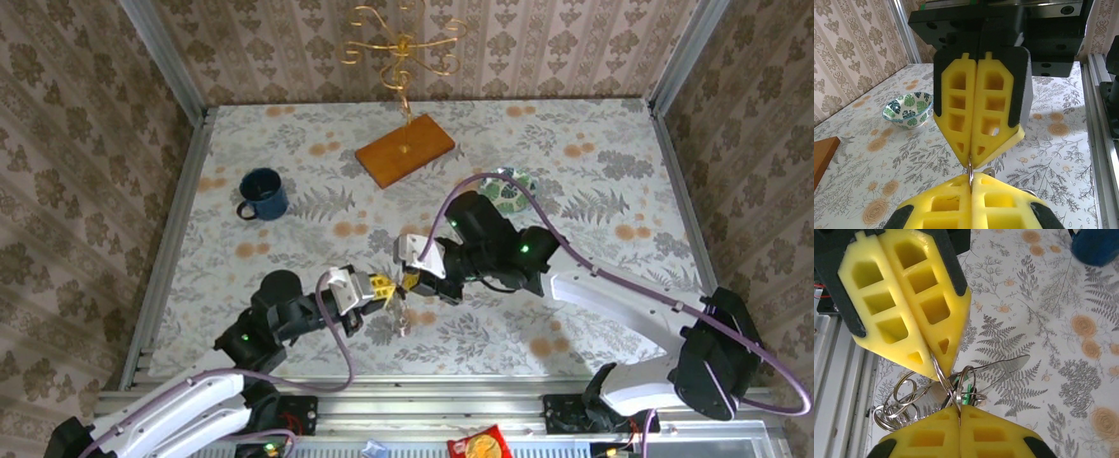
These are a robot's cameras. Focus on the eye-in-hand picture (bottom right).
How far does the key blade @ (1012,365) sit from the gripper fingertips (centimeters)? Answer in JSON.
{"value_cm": 21.2}
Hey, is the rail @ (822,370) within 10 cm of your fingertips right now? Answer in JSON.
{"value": false}
